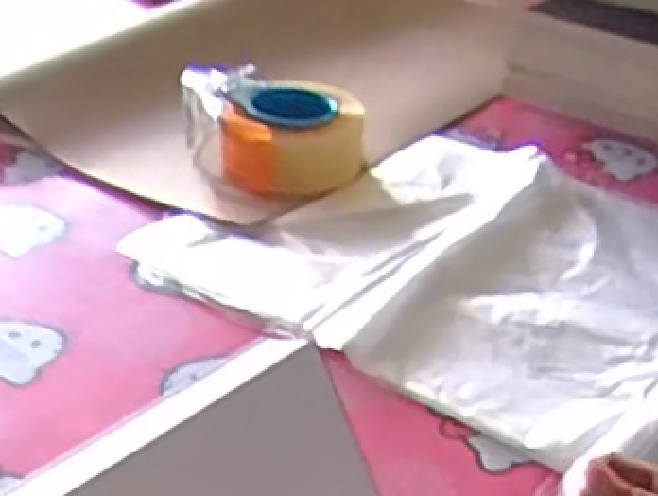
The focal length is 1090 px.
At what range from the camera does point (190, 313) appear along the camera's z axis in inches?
30.32

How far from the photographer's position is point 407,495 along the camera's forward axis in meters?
0.61

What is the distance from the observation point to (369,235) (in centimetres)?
84.4

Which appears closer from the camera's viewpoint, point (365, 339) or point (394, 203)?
point (365, 339)

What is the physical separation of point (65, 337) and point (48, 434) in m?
0.10

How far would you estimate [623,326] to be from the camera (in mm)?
742

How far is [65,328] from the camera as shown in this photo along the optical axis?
75.1cm

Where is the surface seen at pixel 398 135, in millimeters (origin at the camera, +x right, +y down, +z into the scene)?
(71, -115, 1129)

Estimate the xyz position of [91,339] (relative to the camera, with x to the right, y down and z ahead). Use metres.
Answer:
(-0.162, 0.063, 0.744)

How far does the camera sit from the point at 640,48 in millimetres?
868

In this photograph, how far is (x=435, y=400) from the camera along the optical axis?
68.1cm

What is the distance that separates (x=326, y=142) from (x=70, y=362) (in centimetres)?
30.7

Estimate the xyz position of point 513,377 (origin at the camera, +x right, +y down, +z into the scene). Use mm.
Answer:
(118, 83, 701)

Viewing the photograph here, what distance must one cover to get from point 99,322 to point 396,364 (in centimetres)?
21.2

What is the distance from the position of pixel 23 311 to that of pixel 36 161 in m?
0.22

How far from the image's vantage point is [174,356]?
28.52 inches

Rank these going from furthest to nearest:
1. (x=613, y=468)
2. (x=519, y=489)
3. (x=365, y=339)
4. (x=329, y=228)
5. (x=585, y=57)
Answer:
1. (x=585, y=57)
2. (x=329, y=228)
3. (x=365, y=339)
4. (x=519, y=489)
5. (x=613, y=468)

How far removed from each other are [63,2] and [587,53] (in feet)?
2.65

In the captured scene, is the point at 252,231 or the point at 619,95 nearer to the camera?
the point at 252,231

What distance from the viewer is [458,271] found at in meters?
0.79

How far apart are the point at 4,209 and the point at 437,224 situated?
34.6 centimetres

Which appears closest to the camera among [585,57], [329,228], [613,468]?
[613,468]

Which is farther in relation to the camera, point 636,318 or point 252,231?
point 252,231
